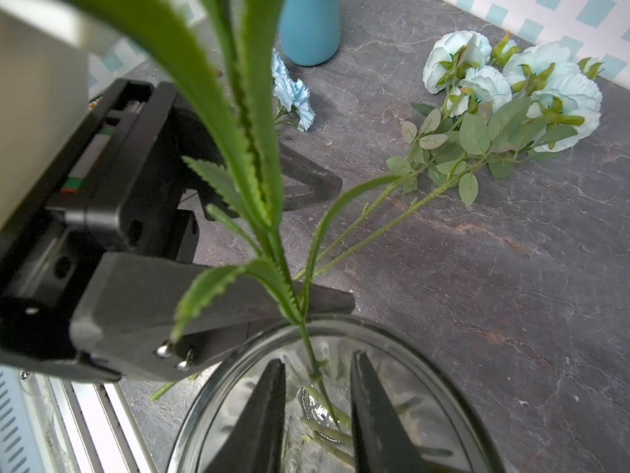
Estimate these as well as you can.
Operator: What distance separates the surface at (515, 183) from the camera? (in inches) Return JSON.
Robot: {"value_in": 12.9}
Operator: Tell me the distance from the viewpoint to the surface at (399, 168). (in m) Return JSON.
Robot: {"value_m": 0.306}
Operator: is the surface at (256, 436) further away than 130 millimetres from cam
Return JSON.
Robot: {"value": false}
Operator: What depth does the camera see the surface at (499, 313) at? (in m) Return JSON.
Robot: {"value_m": 0.282}
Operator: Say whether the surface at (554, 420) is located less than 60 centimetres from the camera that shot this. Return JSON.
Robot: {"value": true}
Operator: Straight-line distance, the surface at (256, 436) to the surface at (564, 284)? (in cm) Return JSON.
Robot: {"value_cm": 35.8}
